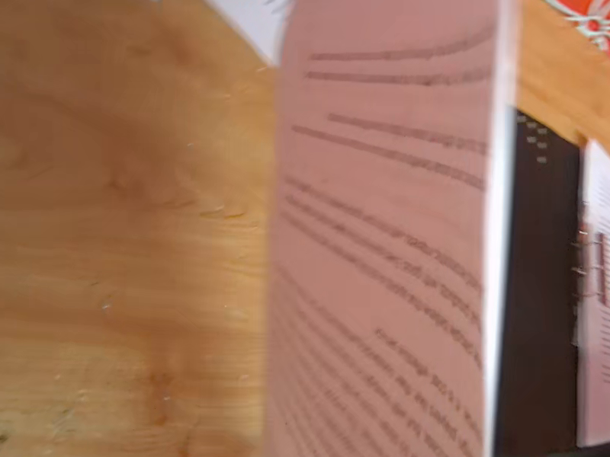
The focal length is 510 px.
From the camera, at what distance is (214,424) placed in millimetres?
301

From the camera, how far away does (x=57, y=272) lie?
293 mm

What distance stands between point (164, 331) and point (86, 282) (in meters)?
0.041

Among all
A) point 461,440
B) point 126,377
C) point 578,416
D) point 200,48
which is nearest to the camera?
point 461,440

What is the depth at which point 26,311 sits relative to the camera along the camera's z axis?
285 mm

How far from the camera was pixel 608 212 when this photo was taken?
0.485 meters

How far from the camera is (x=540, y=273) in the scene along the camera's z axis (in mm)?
424

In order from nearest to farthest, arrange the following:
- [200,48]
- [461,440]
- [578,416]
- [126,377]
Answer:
[461,440] → [126,377] → [200,48] → [578,416]

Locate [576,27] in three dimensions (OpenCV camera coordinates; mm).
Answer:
(331, -239, 575)

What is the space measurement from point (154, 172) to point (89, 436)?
0.412 ft

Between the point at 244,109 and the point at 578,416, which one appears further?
the point at 578,416

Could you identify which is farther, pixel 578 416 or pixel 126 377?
pixel 578 416

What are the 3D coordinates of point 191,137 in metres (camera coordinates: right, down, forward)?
(-0.058, -0.049, 0.333)

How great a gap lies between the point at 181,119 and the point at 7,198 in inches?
3.44

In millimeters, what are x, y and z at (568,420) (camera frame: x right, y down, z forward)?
(225, 159, 400)

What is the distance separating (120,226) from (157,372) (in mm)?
72

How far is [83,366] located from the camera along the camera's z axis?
0.287m

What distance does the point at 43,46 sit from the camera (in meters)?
0.315

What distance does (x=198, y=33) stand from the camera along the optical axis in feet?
1.144

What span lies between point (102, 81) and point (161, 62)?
0.105 feet

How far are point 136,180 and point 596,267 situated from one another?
37.9 cm

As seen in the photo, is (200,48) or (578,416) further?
(578,416)

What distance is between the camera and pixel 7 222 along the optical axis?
29.1 centimetres
